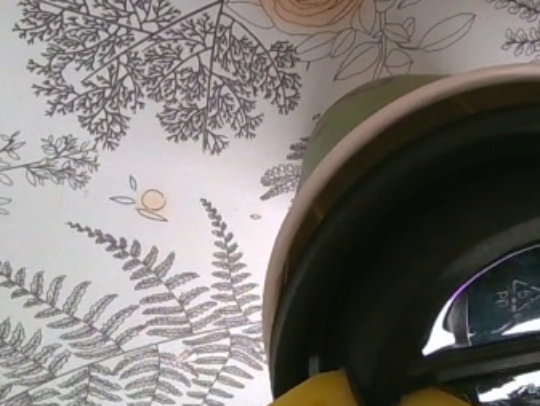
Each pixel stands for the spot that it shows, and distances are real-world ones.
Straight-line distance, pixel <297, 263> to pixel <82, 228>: 0.132 m.
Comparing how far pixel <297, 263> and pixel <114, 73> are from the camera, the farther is pixel <114, 73>.
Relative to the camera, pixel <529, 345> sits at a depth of 0.087 m.
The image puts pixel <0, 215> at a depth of 0.215 m.
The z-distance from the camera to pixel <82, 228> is 0.216 m.
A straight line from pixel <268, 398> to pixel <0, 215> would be 0.112 m long.
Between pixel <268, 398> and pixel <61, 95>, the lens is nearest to pixel <61, 95>.
